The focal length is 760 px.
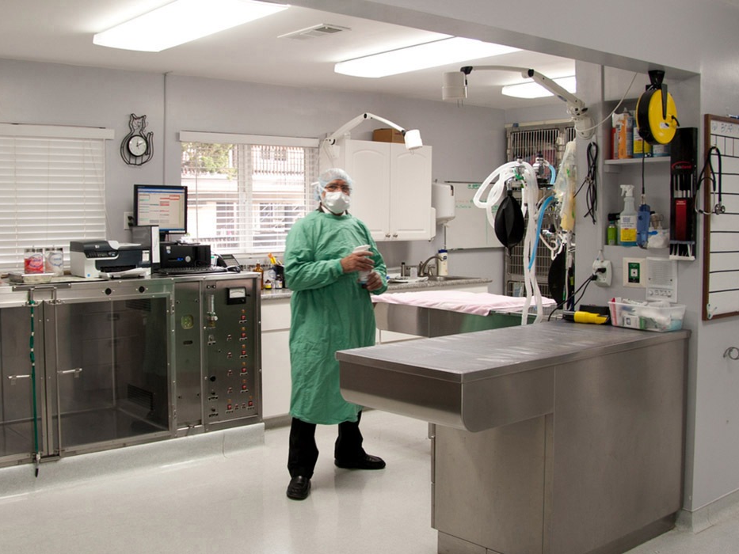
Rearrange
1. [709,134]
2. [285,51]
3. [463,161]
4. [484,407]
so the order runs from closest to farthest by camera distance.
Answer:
[484,407] < [709,134] < [285,51] < [463,161]

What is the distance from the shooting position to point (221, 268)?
5.08 meters

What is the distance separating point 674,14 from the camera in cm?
326

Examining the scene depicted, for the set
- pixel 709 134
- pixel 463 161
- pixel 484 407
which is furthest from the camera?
pixel 463 161

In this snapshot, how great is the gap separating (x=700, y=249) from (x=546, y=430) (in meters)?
1.21

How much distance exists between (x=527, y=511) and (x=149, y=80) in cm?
397

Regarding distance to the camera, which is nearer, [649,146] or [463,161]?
[649,146]

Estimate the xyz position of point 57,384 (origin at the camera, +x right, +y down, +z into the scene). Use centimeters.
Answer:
(-178, 61, 441)

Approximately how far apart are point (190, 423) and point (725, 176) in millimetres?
3408

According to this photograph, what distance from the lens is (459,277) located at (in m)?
6.85

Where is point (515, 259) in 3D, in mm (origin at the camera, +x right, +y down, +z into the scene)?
(1423, -166, 7365)

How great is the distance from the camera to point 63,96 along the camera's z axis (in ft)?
16.5

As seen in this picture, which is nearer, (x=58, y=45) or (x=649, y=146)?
(x=649, y=146)

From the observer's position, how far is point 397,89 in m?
6.17

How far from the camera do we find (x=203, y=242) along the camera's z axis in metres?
5.72

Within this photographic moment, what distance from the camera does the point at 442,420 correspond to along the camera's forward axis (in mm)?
2483

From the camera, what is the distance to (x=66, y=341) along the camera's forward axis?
4661 millimetres

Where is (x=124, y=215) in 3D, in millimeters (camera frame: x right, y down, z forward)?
(-1675, -421, 5269)

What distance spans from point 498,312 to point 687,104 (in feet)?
4.40

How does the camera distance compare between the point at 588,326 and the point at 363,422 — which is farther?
the point at 363,422

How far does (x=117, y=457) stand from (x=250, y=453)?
80cm

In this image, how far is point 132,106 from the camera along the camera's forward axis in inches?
208

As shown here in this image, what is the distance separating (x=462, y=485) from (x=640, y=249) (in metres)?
1.41
